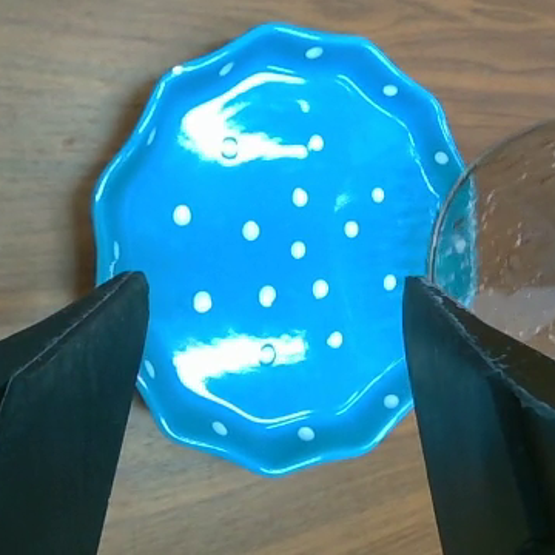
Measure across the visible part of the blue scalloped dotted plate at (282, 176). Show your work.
Actual span ≈ 18.2 cm
Edges: (220, 453), (309, 31)
Span in the image = √((309 - 220)² + (453 - 31)²) = 431 px
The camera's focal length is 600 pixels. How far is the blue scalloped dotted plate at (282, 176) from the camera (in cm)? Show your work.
Distance from the camera = focal length · actual span / span in the image = 600 · 18.2 / 431 = 25.3 cm
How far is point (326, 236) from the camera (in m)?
0.29
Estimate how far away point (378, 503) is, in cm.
31.3
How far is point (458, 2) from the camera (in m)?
0.35
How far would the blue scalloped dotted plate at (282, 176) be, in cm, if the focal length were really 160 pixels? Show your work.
Distance from the camera = focal length · actual span / span in the image = 160 · 18.2 / 431 = 6.8 cm
